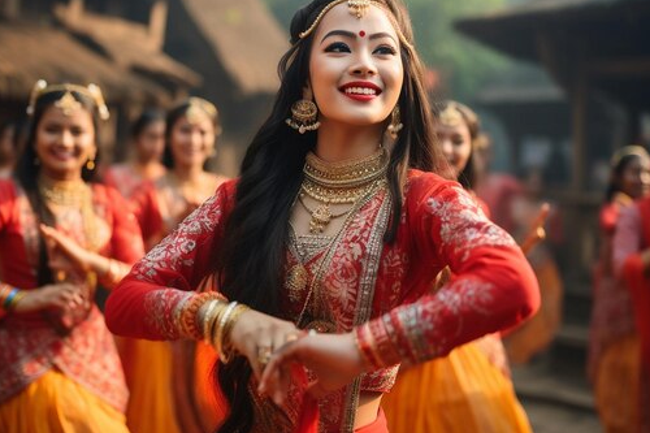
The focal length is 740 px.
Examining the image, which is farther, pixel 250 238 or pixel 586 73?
pixel 586 73

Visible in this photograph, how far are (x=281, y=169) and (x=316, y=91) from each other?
0.28m

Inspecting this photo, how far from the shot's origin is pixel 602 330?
5.71 metres

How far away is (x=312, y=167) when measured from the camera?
220 centimetres

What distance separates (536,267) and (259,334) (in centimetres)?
827

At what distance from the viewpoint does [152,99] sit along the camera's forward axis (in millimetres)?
11320

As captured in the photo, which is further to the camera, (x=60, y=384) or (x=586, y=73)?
(x=586, y=73)

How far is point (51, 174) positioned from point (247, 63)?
1260 centimetres

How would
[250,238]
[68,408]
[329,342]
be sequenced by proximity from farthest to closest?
[68,408], [250,238], [329,342]

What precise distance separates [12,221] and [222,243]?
1.46 metres

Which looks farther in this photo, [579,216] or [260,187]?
[579,216]

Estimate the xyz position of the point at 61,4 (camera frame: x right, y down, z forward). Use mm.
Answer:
(-4438, -3572, 12292)

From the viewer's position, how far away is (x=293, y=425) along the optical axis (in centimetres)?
200

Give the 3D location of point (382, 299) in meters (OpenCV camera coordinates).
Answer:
(0.15, 0.22, 1.93)

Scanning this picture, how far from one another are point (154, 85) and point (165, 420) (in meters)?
8.46

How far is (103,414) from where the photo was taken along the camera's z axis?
9.64ft

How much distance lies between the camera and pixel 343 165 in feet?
6.95

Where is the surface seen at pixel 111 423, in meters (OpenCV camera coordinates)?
(-0.84, 0.81, 2.92)

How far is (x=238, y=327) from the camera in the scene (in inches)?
65.7

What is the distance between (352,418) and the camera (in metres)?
1.97

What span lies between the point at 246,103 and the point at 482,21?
8226 mm

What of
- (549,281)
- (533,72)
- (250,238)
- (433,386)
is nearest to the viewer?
(250,238)

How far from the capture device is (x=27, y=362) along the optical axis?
9.70ft
